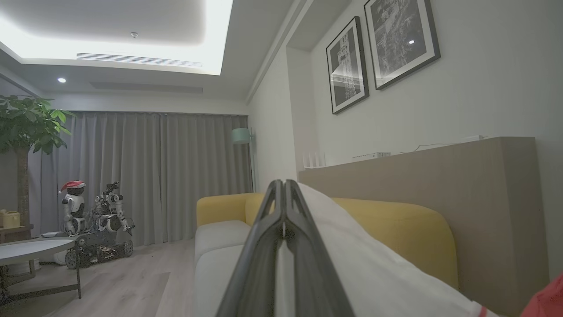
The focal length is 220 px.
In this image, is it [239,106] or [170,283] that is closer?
[170,283]

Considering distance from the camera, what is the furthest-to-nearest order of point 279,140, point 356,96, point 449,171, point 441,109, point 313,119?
1. point 279,140
2. point 313,119
3. point 356,96
4. point 441,109
5. point 449,171

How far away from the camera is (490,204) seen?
0.673 m

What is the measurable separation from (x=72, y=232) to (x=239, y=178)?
2349mm

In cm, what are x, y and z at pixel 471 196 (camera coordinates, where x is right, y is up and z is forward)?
(65.9, -10.0, 72.5)

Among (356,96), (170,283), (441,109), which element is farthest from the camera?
(170,283)

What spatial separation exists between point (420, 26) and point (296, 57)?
51.60 inches

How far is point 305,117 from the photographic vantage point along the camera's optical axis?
2.167 m

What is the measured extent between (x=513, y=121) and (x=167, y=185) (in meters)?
3.803

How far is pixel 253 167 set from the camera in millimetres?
3704

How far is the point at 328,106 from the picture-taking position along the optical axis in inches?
78.74

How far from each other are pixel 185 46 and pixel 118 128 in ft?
5.613

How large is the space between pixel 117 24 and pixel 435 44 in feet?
9.693

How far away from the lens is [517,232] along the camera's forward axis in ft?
2.051

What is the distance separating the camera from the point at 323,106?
2.087 meters

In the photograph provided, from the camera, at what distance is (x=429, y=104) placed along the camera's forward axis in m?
1.118

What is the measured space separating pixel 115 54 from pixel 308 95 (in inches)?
101.36

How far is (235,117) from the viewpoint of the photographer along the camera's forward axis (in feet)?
12.985

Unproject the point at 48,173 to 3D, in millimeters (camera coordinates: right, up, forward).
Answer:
(-3313, -76, 2894)

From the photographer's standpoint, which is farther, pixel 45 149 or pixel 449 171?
pixel 45 149

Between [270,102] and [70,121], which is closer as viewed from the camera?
[270,102]

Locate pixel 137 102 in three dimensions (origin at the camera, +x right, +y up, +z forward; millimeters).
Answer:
(-2304, 1039, 3367)

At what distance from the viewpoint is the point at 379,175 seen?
111.4 cm
